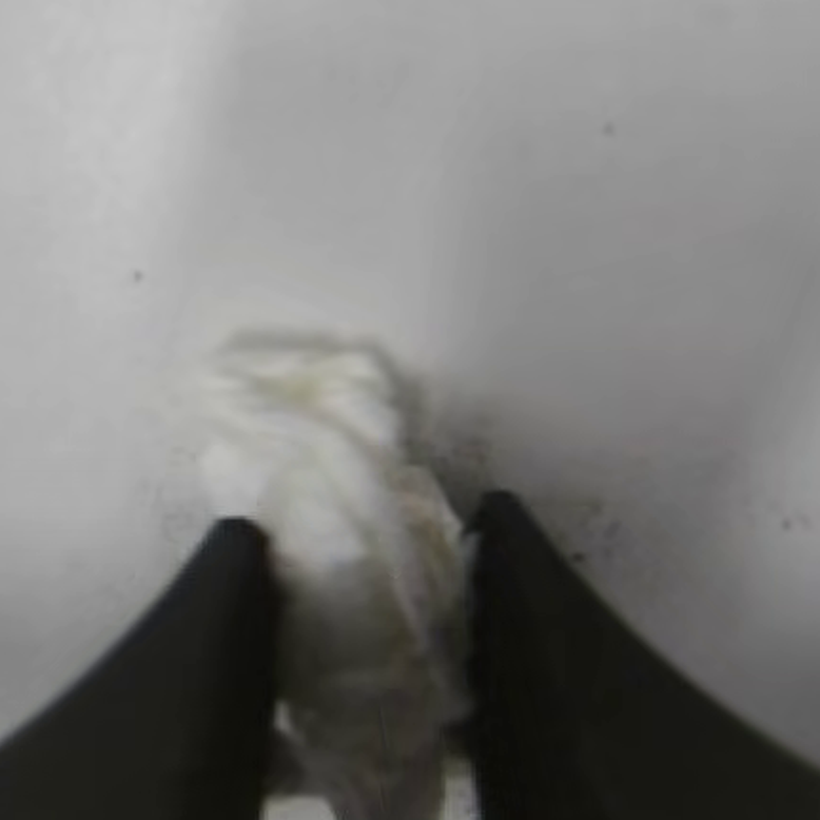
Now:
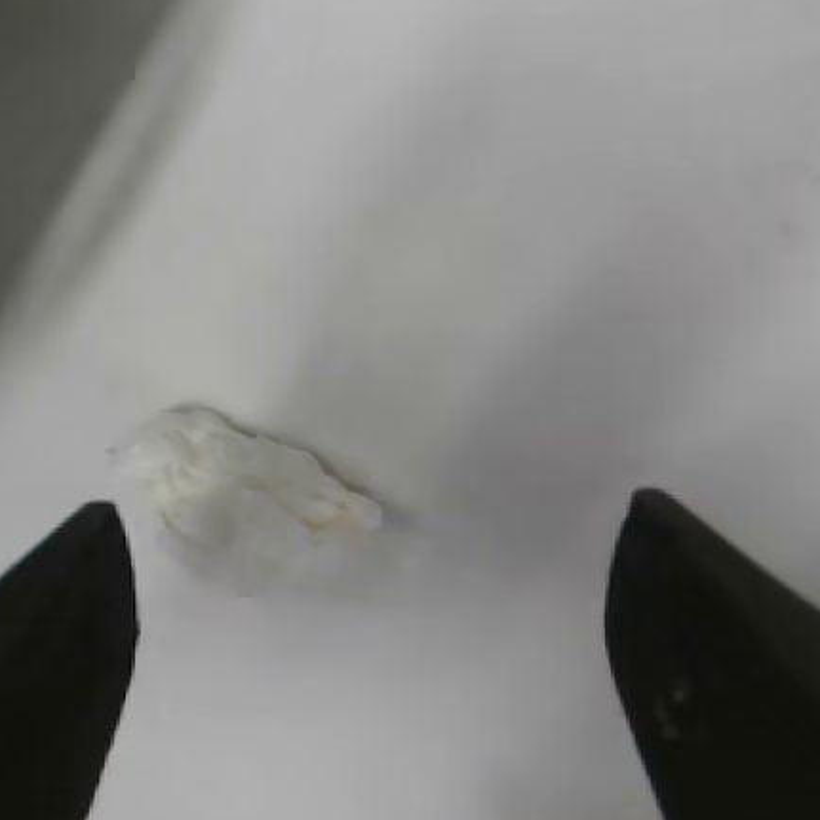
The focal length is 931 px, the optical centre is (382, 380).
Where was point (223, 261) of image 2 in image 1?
out of view
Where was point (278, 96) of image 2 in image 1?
out of view
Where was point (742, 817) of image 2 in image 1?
on the gripper
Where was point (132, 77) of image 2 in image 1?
out of view
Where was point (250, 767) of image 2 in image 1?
out of view
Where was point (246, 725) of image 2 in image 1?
out of view
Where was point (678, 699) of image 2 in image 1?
on the gripper
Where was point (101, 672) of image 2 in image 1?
on the gripper
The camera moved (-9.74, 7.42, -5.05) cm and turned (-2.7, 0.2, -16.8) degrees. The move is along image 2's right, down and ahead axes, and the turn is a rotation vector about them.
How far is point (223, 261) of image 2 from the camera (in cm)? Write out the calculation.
Match in image 1: out of view, so can't triangulate
Estimated depth ≈ 20.1 cm
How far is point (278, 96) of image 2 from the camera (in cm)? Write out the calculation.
Match in image 1: out of view, so can't triangulate
Estimated depth ≈ 18.9 cm
